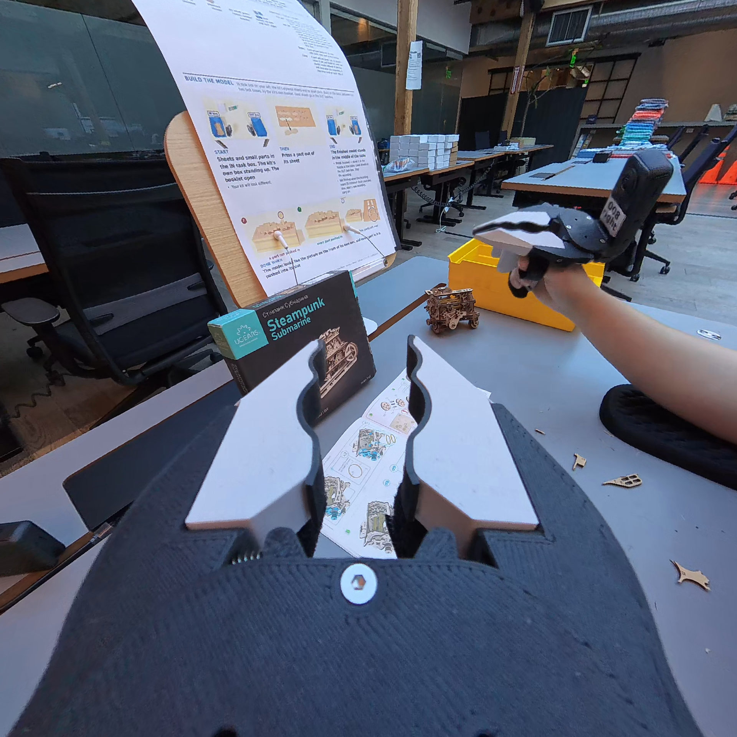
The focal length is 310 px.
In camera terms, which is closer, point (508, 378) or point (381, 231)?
point (508, 378)

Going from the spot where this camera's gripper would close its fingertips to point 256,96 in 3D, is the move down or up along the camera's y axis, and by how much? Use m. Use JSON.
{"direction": "up", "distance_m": 0.309}

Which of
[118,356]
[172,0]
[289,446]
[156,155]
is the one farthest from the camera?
[156,155]

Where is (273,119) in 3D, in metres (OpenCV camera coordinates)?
(-0.118, -0.308, 0.383)

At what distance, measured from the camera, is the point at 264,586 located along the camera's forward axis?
0.05m

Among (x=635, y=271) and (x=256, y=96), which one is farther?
(x=635, y=271)

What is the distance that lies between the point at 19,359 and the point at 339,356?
8.016 feet

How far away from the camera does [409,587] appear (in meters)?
0.05

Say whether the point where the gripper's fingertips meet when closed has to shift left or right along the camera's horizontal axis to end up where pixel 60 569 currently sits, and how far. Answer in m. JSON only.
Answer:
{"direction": "left", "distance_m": 0.294}

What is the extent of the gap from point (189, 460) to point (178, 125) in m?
0.39

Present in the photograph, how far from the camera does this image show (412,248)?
135.40 inches

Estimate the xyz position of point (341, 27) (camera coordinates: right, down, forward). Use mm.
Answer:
(-386, -4859, 4411)

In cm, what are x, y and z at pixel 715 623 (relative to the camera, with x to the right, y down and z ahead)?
(28.8, 21.2, 25.6)

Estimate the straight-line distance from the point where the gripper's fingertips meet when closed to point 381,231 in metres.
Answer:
0.45

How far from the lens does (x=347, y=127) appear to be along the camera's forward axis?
1.531ft

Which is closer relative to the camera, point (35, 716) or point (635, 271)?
point (35, 716)

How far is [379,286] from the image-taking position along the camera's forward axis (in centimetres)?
79.3

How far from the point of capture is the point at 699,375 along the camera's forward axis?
36.7cm

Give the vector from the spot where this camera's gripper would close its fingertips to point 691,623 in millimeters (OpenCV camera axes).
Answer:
(269, 226, 105)

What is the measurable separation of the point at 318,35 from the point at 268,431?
61.0 centimetres

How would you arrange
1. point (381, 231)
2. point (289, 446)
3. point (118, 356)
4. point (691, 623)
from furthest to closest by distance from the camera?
point (118, 356), point (381, 231), point (691, 623), point (289, 446)

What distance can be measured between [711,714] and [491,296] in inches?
23.57

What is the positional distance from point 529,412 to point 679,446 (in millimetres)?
163

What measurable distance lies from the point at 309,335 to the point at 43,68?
13.268 ft

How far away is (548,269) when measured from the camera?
389 millimetres

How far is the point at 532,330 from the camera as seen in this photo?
0.62 m

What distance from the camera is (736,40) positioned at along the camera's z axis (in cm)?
472.6
